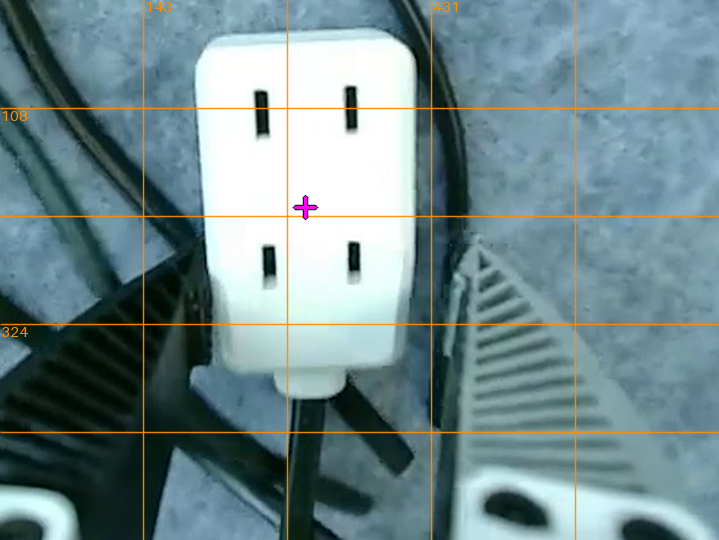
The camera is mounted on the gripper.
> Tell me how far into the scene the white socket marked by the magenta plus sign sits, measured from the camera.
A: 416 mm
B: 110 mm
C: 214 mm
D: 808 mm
B
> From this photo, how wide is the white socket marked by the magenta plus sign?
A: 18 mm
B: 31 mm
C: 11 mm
B
